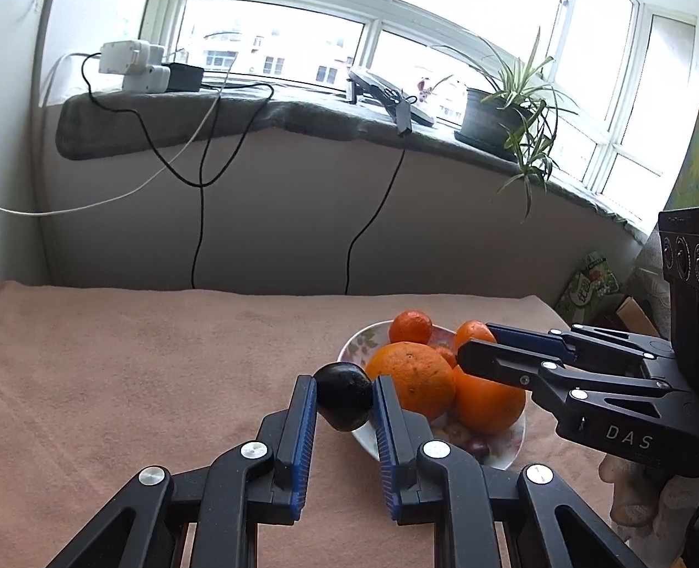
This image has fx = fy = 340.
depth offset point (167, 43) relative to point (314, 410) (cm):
66.4
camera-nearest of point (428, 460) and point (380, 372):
point (428, 460)
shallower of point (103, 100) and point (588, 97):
point (103, 100)
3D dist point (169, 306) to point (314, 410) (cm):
26.4
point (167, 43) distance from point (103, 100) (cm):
76.8
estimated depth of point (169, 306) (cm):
30.5
